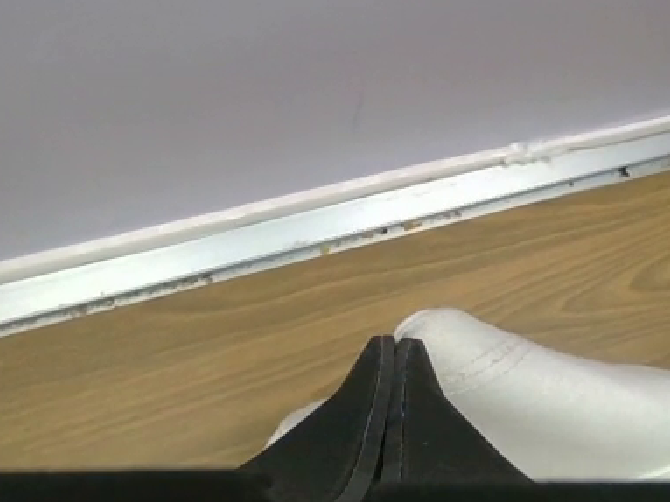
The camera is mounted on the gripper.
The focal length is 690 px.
In camera coordinates, point (418, 153) has a depth of 384 mm.
Weighing point (114, 49) against point (551, 98) for camera distance, the nearer is point (114, 49).
Point (464, 44) has a depth from the camera of 302 mm.
